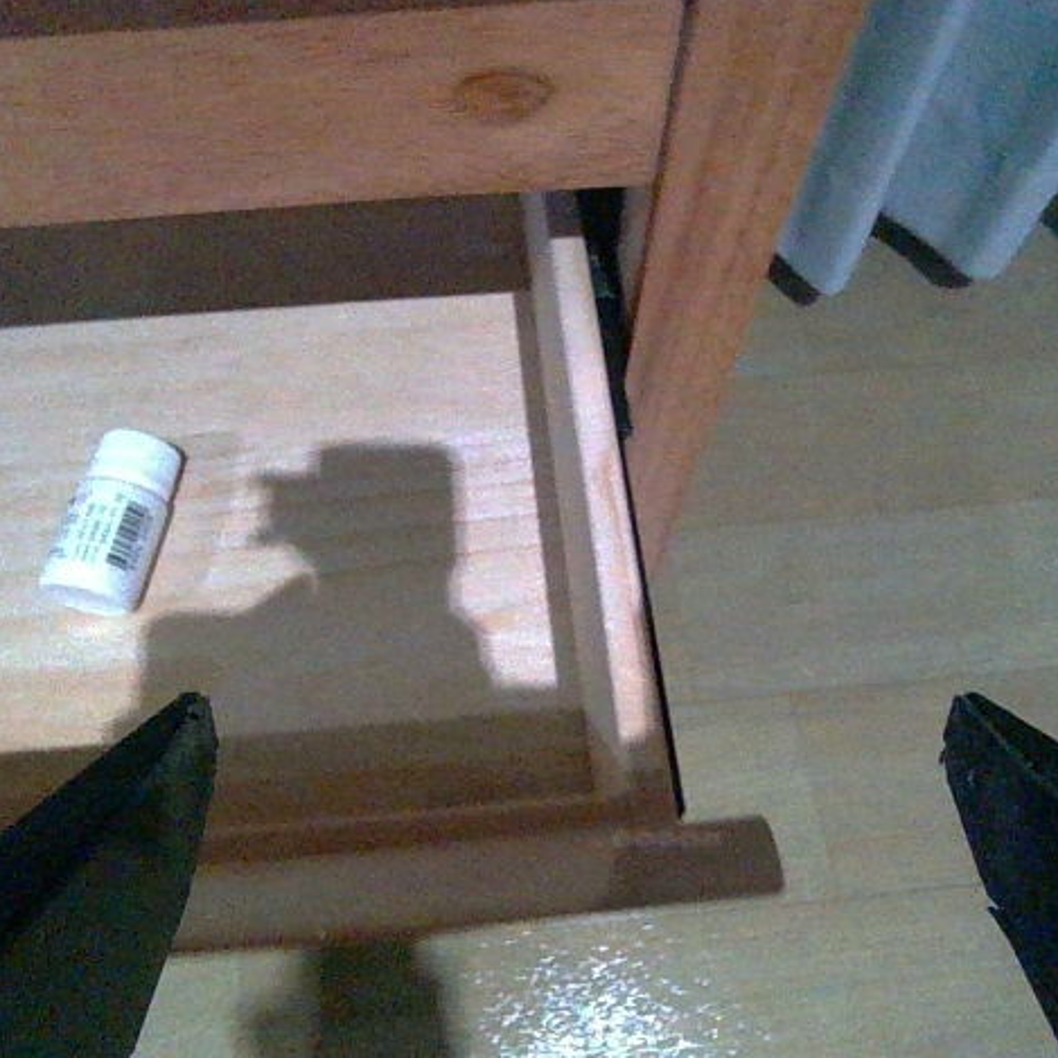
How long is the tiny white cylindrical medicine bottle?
About 61 millimetres
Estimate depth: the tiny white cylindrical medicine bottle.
About 283 millimetres
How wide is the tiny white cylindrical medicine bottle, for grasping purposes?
About 30 millimetres
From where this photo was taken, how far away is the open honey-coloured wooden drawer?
About 250 millimetres
